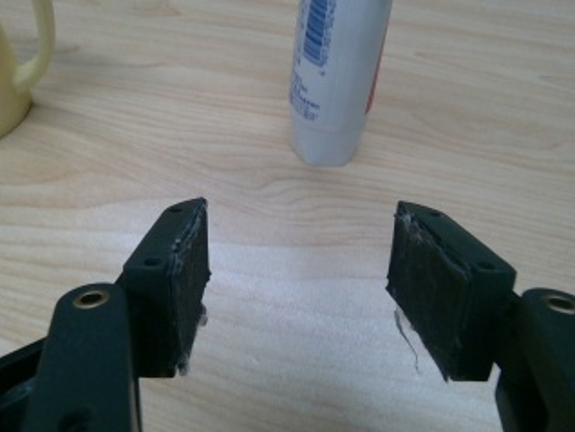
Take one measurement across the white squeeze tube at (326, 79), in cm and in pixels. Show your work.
Real size ≈ 3.4 cm
Edges: (292, 75), (375, 86)
Apparent size = sqrt((375 - 292)^2 + (86 - 75)^2) = 84 px
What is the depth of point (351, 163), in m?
0.20
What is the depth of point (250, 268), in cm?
16.7
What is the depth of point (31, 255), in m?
0.17
